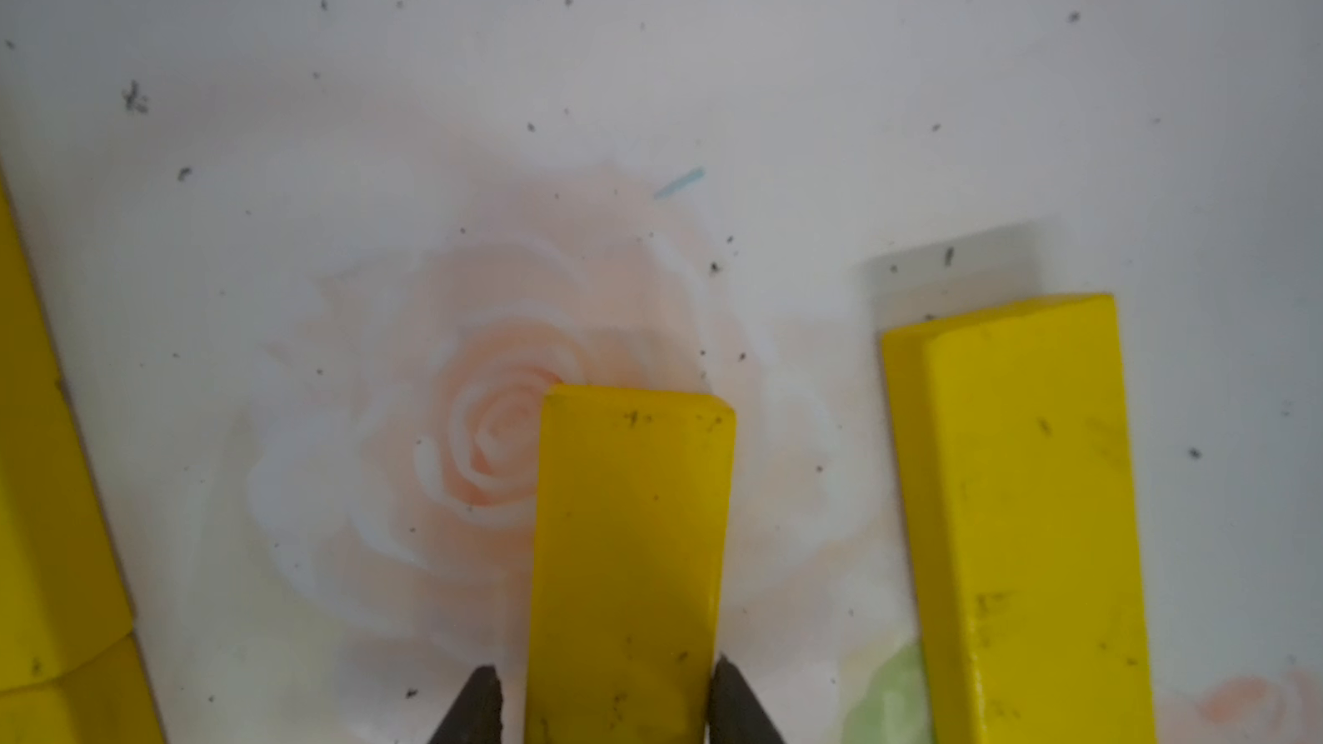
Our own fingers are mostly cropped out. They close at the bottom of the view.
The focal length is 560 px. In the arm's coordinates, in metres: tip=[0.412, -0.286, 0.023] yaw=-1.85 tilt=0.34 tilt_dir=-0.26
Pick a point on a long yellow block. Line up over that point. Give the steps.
Long yellow block: pixel (1007, 403)
Spot straight below the gripper: (611, 699)
Offset right in the picture ≈ 0.061 m
Offset up in the picture ≈ 0.048 m
Picture right, in the arm's axes = (cos(yaw), sin(yaw)) = (cos(-1.85), sin(-1.85)) = (-0.276, -0.961)
Picture up, in the arm's axes = (-sin(yaw), cos(yaw)) = (0.961, -0.276)
Move = offset right * picture right + offset up * picture up = 0.061 * (-0.276, -0.961) + 0.048 * (0.961, -0.276) = (0.029, -0.072) m
Target = tip + move = (0.412, -0.286) + (0.029, -0.072) = (0.441, -0.358) m
Length of the move = sqrt(0.029^2 + (-0.072)^2) = 0.078 m
Already lined up (within 0.02 m)? 0.078 >= 0.02, so no
